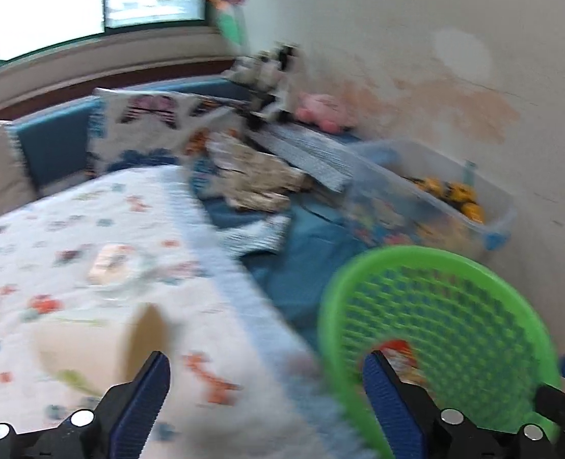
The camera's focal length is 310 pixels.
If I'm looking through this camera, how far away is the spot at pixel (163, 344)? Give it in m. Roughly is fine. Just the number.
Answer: 0.20
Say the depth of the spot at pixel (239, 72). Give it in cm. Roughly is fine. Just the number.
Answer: 123
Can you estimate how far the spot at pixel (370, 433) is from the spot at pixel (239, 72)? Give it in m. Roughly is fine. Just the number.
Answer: 1.36
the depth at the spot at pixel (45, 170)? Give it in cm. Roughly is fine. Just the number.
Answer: 89
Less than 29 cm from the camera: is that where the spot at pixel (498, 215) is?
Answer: No
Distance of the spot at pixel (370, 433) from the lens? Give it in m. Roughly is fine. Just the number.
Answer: 0.17
